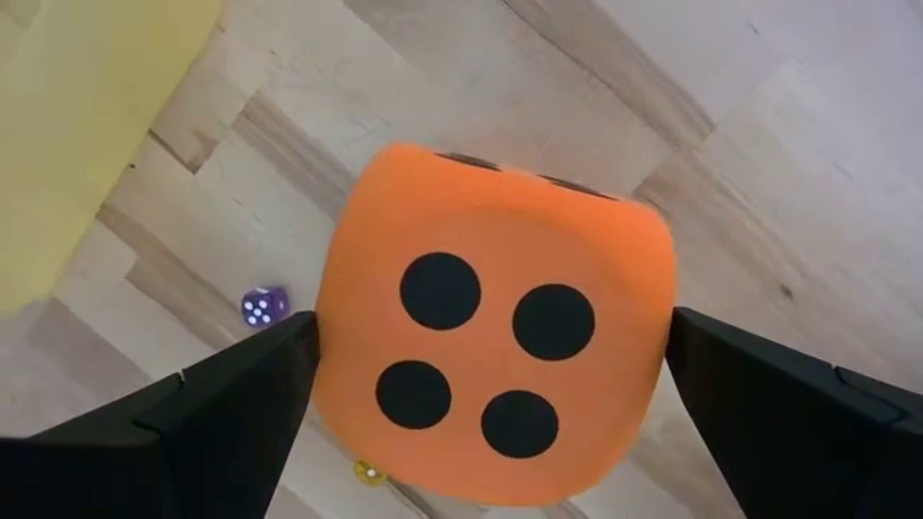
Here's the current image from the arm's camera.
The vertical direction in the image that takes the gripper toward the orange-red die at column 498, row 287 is up.
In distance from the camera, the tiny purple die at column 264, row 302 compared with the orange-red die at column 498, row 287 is farther.
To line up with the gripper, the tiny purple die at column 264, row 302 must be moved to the right in this image.
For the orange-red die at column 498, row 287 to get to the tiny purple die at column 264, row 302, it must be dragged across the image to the left.
